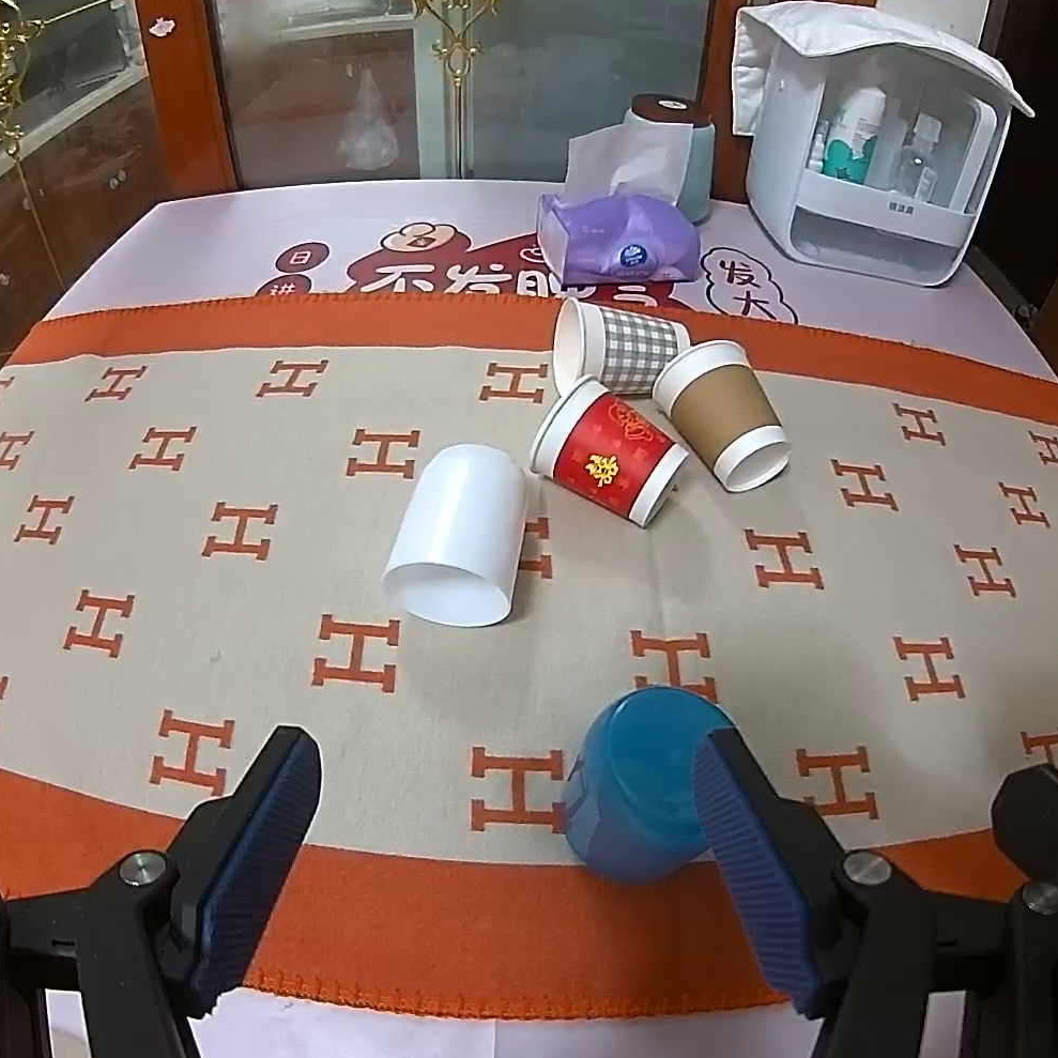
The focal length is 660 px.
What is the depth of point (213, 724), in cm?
34.0
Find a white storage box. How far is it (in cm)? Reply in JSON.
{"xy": [802, 56], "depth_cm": 44.4}
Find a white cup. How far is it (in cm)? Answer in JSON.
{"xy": [451, 567], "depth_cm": 33.8}
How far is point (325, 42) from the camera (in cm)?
62.4
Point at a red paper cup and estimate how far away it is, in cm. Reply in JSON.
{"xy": [594, 442], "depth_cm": 39.1}
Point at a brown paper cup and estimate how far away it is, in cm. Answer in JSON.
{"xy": [714, 398], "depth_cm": 42.2}
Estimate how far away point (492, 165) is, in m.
0.794
